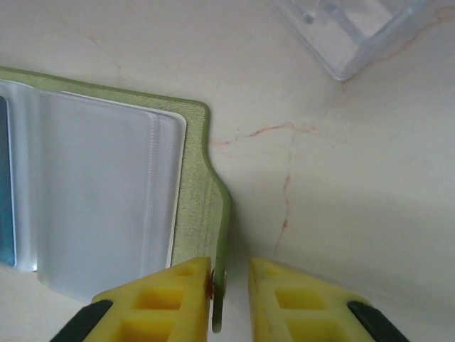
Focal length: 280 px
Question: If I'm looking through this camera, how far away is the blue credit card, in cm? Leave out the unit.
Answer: 14.1

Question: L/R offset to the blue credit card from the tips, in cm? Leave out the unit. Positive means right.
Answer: -11.2

